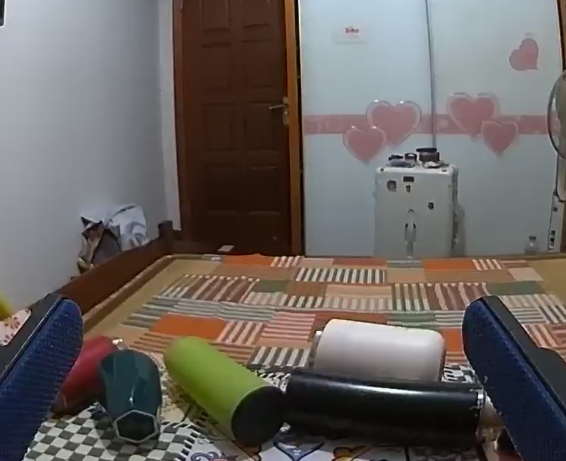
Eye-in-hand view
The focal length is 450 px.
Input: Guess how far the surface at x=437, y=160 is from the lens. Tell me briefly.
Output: Estimated at 2.00 metres.
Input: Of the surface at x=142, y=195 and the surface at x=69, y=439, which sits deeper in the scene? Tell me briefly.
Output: I'd go with the surface at x=142, y=195.
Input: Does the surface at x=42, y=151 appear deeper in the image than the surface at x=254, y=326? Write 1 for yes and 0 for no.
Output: 1
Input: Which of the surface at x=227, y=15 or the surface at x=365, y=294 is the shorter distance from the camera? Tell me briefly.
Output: The surface at x=365, y=294.
